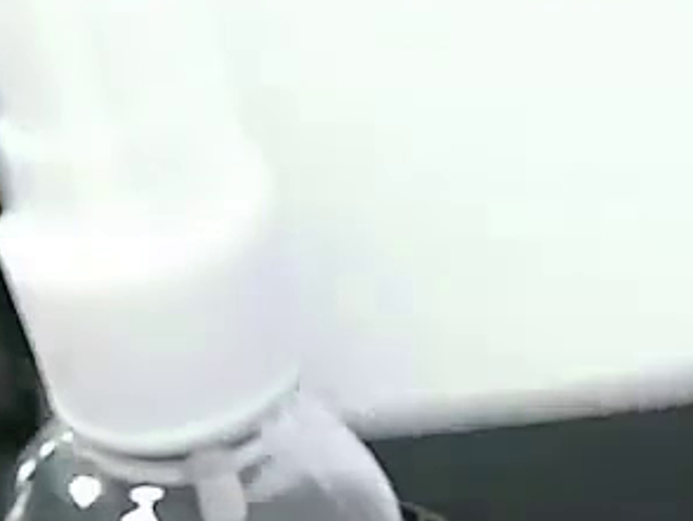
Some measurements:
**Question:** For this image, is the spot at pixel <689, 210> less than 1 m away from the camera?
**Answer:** Yes.

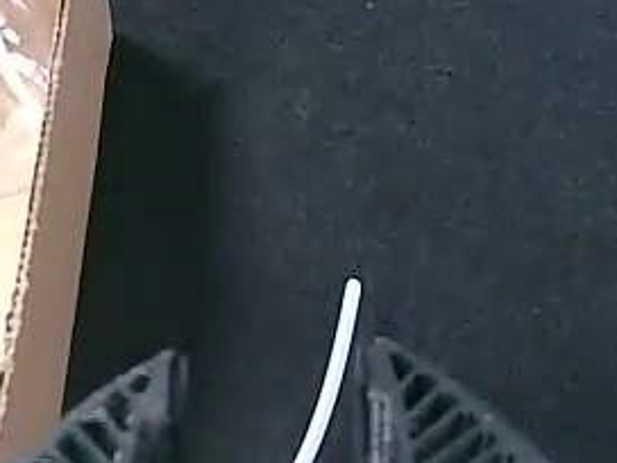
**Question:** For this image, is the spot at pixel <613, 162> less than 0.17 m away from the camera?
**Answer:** No.

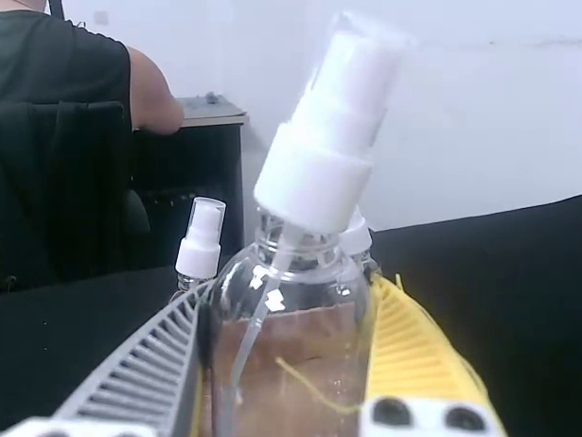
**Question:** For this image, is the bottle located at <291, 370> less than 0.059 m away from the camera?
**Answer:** No.

